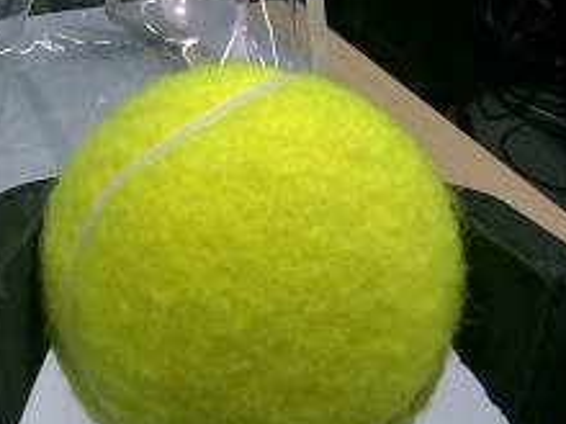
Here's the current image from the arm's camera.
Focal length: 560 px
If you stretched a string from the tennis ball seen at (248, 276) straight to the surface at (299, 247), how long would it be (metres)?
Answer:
0.007 metres
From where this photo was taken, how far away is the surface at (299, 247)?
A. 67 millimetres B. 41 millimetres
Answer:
A
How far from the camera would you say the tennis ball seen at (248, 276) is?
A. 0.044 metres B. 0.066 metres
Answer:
B
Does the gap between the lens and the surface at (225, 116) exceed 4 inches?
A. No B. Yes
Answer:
A
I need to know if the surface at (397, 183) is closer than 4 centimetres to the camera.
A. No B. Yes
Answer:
A
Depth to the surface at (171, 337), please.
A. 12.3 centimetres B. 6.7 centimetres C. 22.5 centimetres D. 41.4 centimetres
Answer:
B
